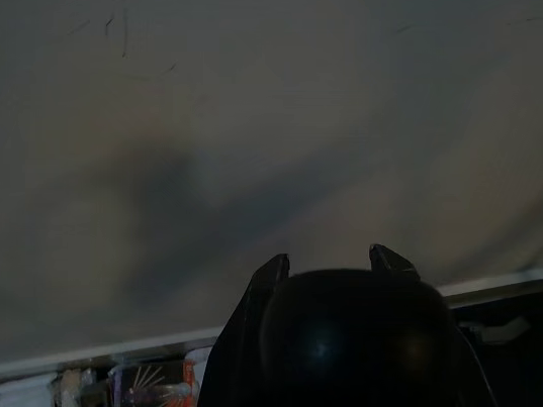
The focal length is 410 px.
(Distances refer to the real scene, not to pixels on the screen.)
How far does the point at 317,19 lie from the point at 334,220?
0.246 metres

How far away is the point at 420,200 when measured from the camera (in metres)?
0.434

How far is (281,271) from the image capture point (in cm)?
10.0

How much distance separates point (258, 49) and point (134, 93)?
8.5 centimetres

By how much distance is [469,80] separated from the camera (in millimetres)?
295

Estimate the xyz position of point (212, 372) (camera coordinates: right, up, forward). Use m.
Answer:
(-0.011, -0.031, 0.075)

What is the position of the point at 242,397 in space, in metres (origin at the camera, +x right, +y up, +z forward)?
(-0.005, -0.031, 0.066)

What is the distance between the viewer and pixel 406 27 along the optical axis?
25.0 cm

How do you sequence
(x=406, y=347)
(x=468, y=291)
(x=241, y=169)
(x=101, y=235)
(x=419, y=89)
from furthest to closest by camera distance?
(x=468, y=291) > (x=101, y=235) > (x=241, y=169) > (x=419, y=89) > (x=406, y=347)

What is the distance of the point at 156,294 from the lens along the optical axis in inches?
21.65

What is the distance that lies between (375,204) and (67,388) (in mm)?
622

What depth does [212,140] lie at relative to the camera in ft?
1.030

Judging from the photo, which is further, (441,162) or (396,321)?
(441,162)

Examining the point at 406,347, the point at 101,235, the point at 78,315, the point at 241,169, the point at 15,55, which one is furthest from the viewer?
the point at 78,315

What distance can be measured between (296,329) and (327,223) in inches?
15.10

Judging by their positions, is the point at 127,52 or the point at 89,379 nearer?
the point at 127,52

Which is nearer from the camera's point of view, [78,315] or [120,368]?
[78,315]

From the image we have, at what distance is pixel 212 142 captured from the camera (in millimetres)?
315

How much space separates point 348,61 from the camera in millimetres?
266

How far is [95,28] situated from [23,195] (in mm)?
175

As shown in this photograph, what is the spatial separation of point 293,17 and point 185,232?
25.6 centimetres

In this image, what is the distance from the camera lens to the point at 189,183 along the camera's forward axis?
0.355 meters

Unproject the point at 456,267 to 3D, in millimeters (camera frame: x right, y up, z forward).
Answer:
(288, -99, 624)
